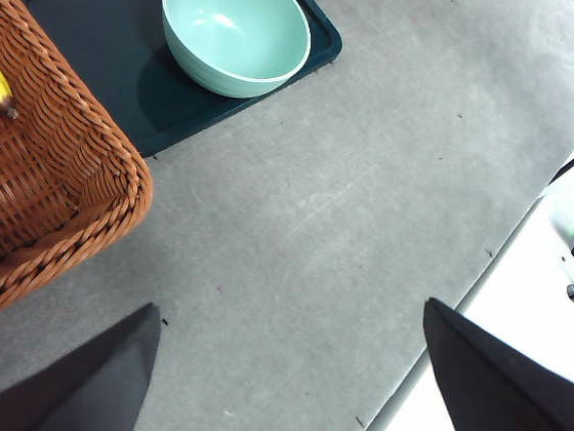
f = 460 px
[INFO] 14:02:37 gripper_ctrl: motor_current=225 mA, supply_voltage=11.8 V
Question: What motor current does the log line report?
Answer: The log line reports a motor current of 225 mA.

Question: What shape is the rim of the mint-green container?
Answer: Round

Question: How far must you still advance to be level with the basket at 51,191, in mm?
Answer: 182 mm.

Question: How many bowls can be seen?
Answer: One

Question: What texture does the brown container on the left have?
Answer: A woven wicker texture

